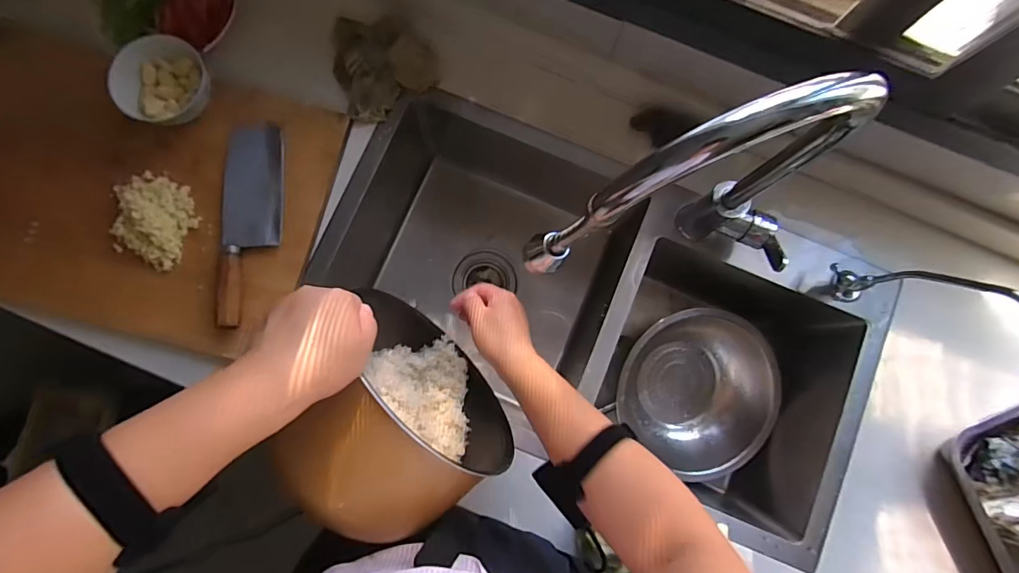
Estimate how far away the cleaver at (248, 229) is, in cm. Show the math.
Endpoints: (248, 125), (236, 328)
Real span ≈ 25.5 cm
Span in pixels = √((248 - 236)² + (328 - 125)²) = 203 px
Focal length ≈ 470 px
Distance = focal length × real span / span in pixels = 470 × 25.5 / 203 = 59.0 cm
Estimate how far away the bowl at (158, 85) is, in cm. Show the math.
Endpoints: (106, 79), (210, 79)
Real span ≈ 13.2 cm
Span in pixels = 210 - 106 = 104 px
Distance = focal length × real span / span in pixels = 470 × 13.2 / 104 = 59.7 cm
